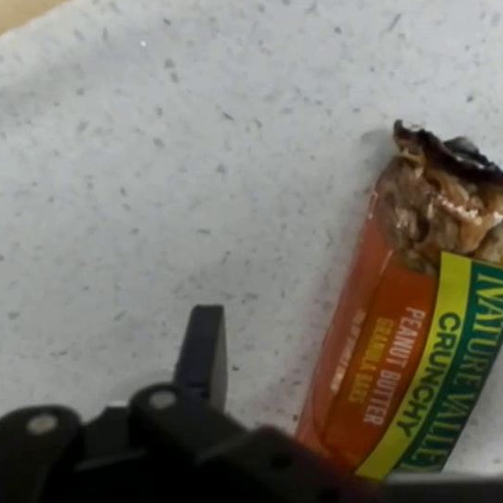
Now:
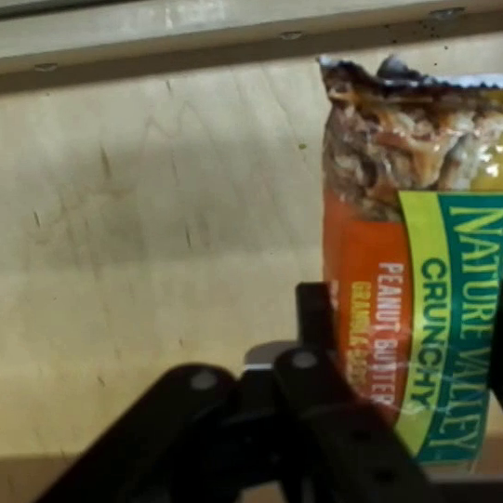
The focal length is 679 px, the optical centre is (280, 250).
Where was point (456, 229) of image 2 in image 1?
moved
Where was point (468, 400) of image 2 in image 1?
moved
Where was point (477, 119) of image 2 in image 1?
moved
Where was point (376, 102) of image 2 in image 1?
moved
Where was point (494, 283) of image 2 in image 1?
moved
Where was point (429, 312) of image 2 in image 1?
moved
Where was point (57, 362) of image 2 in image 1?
out of view
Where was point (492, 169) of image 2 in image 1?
moved
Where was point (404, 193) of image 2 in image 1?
moved
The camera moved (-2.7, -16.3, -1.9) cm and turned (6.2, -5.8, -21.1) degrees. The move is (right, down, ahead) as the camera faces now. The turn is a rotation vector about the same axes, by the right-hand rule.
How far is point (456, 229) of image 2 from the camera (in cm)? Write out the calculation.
Same point in image 1: it moved, so can't triangulate
Depth by eye ≈ 13.6 cm
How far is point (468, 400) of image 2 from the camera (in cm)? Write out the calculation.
Same point in image 1: it moved, so can't triangulate
Depth by eye ≈ 14.9 cm
